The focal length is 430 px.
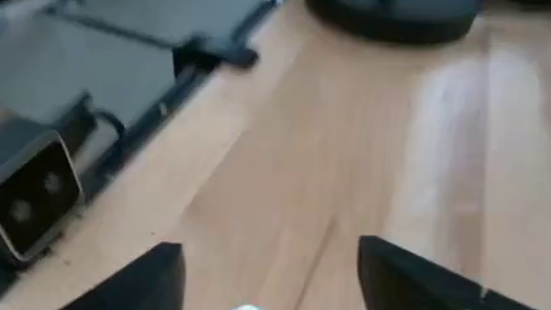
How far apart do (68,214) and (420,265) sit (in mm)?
155

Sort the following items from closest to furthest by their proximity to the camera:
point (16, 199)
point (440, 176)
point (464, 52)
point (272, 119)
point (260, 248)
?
point (16, 199), point (260, 248), point (440, 176), point (272, 119), point (464, 52)

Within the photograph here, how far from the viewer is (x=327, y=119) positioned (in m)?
0.281

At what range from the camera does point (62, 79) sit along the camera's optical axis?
1.554m

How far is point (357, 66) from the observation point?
334 millimetres

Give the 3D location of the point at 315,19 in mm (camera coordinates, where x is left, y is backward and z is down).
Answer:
(-34, -391, -119)

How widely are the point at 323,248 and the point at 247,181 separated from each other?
5.5 cm

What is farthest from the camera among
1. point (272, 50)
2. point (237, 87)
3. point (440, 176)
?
point (272, 50)

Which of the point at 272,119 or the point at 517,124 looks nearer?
the point at 272,119

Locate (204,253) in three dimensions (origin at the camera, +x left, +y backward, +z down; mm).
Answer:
(33, -193, 45)

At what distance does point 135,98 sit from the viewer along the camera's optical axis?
4.965 feet

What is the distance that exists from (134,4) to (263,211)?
7.079ft

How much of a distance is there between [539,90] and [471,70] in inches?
1.90

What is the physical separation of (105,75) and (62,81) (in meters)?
0.155

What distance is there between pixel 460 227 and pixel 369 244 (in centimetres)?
14.0

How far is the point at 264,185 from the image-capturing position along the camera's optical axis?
0.230 meters

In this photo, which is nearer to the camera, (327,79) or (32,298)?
(32,298)

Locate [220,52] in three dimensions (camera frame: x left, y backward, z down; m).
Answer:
(0.041, -0.317, -0.075)

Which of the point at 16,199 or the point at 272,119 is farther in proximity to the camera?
the point at 272,119

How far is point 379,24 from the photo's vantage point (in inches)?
14.13

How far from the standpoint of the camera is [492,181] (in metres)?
0.254

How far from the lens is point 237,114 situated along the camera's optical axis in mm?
274

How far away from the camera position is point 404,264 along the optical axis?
0.295ft
